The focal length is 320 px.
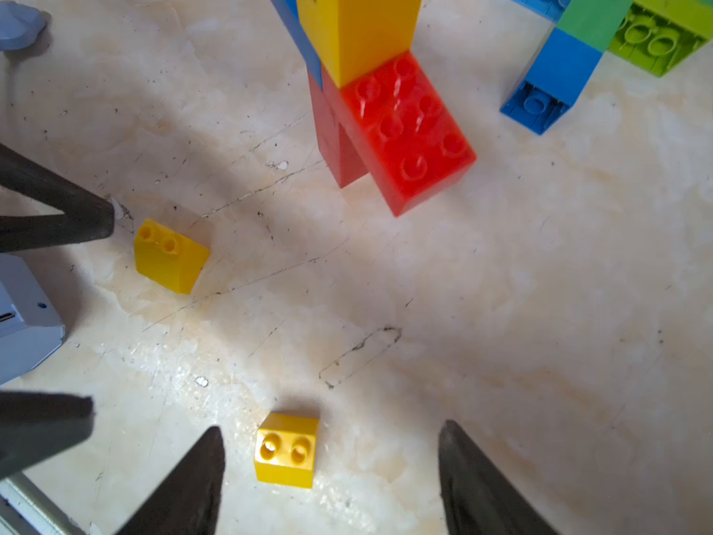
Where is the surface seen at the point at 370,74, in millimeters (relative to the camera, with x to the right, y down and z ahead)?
(4, -65, 117)

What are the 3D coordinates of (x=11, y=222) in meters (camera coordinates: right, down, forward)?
(-0.133, -0.016, 0.110)

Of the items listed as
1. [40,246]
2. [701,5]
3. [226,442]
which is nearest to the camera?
[40,246]

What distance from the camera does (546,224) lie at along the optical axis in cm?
22.0

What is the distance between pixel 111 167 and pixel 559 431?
33.0 cm

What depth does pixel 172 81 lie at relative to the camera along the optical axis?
220 millimetres

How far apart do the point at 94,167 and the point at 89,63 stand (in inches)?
3.09

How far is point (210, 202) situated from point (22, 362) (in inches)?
5.62

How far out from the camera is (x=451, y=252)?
21.3 centimetres

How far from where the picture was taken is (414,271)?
21.0 cm

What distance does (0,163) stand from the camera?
0.309 feet

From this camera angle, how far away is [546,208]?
0.726 ft

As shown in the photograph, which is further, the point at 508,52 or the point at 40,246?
the point at 508,52

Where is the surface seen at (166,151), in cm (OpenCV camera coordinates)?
(-13.4, -7.7, 21.2)

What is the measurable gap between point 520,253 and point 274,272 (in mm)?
158

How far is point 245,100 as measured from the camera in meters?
0.22

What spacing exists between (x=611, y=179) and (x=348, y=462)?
238 millimetres

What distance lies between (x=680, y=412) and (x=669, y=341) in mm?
38

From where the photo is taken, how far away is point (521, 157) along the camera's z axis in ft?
0.74

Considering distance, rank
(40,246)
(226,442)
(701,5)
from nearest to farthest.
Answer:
(40,246), (226,442), (701,5)

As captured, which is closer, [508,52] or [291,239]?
[291,239]

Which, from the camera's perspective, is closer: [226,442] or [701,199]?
[226,442]

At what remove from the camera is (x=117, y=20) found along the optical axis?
0.23 metres
